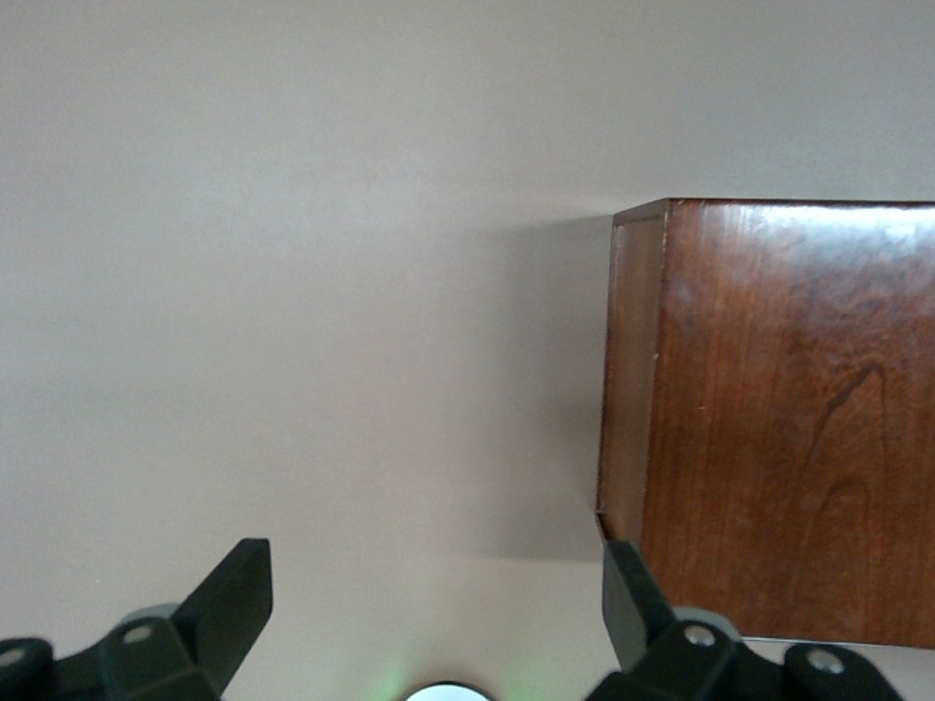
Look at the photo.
What is the projected distance from the fingertips to the dark wooden box at (x=767, y=431) along the approach direction?
Options: 147 mm | 254 mm | 85 mm
254 mm
Should the TCP slide left or right to align with the dark wooden box at (x=767, y=431)?
Options: left | right
right
